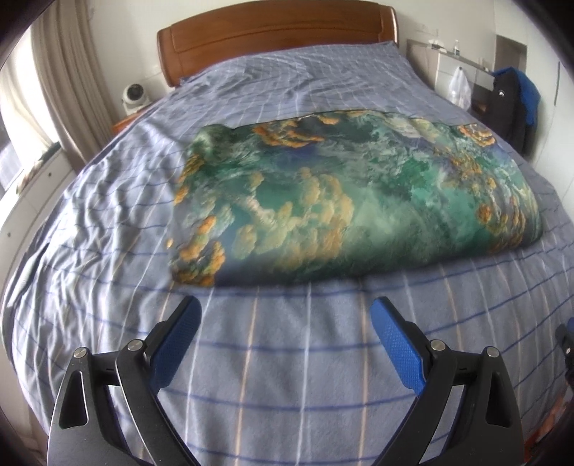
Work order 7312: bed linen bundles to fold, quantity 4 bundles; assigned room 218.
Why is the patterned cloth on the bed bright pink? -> The patterned cloth isn't pink; it is mostly dark green with yellow-orange patches.
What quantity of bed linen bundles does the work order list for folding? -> The work order lists 4 bundles of bed linen for folding.
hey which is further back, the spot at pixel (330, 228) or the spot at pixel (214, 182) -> Seen from the camera, of the spot at pixel (330, 228) and the spot at pixel (214, 182) the further one is the spot at pixel (214, 182).
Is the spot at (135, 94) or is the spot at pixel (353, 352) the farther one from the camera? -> Of the spot at (135, 94) and the spot at pixel (353, 352), the more remote from the camera is the spot at (135, 94).
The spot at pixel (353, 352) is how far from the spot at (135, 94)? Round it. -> Measured point to point, the spot at (135, 94) and the spot at pixel (353, 352) are 218 centimetres apart.
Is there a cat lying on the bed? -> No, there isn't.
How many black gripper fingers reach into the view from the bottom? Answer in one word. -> Two
